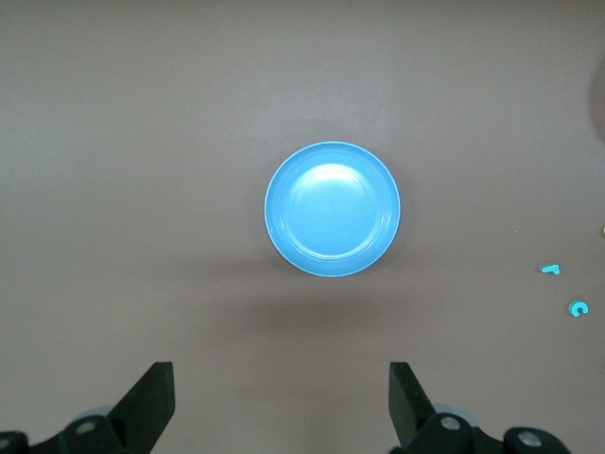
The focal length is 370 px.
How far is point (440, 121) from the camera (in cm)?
53.4
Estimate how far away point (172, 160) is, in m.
0.550
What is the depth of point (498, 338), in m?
0.576
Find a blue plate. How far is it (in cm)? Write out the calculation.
Location: (333, 207)
Edges: (265, 209), (400, 209)
Size in pixels = 400 - 265 = 135 px
Physical size ≈ 19.7 cm
Depth = focal length * physical size / size in pixels = 370 * 19.7 / 135 = 54.0 cm
